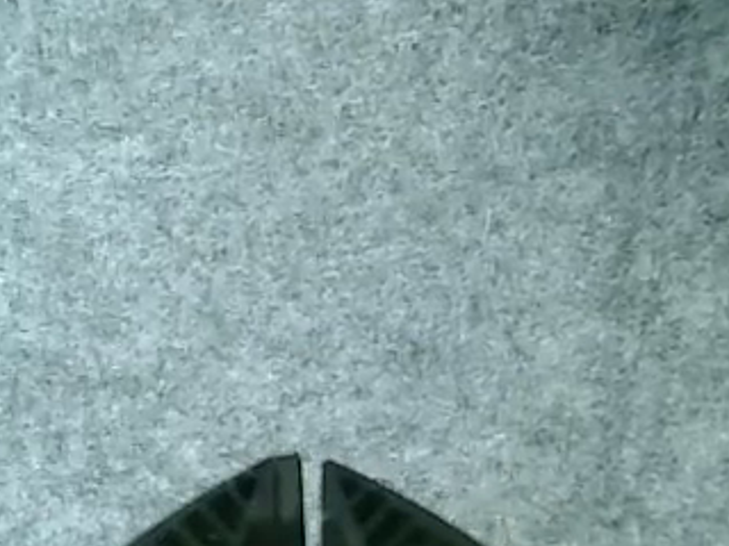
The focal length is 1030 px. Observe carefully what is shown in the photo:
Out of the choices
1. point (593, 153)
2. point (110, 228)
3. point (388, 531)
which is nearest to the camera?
point (388, 531)

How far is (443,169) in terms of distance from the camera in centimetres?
22.7

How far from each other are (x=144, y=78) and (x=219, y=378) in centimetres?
7.3

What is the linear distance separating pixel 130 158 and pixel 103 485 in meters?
0.086

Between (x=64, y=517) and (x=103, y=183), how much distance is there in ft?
0.297

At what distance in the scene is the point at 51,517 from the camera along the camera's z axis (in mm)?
269

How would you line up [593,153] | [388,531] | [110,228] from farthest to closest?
1. [110,228]
2. [593,153]
3. [388,531]

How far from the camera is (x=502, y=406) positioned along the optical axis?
0.775ft

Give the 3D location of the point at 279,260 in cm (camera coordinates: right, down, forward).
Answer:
(-2.0, -0.3, 23.9)

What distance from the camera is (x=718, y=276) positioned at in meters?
0.220

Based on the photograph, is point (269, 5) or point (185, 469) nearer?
point (269, 5)

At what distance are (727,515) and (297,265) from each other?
4.42 inches

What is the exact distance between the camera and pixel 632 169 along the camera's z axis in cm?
21.9

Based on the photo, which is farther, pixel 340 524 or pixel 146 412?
pixel 146 412

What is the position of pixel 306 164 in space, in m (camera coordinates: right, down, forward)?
(-0.013, -0.024, 0.233)

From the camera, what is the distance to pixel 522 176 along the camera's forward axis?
0.734ft

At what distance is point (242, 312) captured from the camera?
24.4cm

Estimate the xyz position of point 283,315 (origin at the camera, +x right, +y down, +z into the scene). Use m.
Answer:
(-0.019, 0.010, 0.242)

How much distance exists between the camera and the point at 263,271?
0.790 feet

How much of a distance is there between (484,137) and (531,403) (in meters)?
0.062

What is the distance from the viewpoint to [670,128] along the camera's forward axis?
0.216 m

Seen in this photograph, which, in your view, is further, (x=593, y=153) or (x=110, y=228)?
(x=110, y=228)

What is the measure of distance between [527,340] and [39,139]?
12.4 centimetres
